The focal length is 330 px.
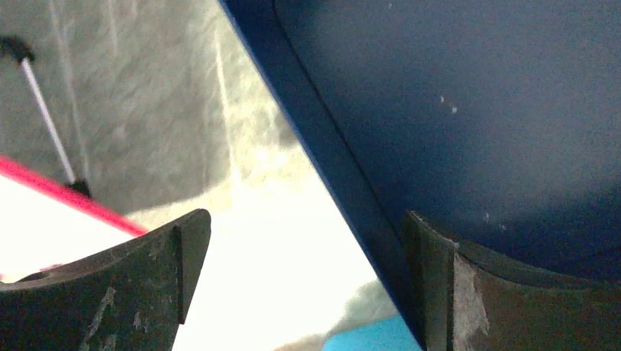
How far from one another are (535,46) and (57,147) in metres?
0.285

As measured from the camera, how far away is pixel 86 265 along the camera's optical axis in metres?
0.083

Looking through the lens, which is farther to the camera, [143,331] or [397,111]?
[397,111]

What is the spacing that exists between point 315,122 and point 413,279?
0.247ft

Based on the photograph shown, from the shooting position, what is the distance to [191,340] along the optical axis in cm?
24.0

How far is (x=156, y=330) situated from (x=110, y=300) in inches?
1.08

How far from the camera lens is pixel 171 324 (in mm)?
110

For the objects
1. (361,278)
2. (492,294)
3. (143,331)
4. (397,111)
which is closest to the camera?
(492,294)

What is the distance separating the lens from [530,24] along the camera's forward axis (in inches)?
5.10

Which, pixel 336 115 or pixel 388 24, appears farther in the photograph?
pixel 336 115

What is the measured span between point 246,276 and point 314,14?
0.155 metres

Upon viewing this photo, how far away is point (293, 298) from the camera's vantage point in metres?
0.202

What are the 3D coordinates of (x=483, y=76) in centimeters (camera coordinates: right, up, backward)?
(7.5, 4.3, -14.1)

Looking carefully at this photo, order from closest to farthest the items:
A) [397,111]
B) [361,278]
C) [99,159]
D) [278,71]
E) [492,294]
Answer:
[492,294] < [278,71] < [397,111] < [361,278] < [99,159]

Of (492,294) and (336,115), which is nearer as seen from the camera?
(492,294)

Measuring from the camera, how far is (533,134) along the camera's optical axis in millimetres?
140

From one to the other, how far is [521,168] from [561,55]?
0.158 ft

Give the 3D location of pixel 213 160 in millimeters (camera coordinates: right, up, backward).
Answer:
(-56, 9, -193)

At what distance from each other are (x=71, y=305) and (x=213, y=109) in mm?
133

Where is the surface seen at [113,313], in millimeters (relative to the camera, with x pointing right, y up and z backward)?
(-47, -33, -79)

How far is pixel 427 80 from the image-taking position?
149 millimetres

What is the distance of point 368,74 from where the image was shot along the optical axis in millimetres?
156

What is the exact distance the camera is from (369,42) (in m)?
0.151
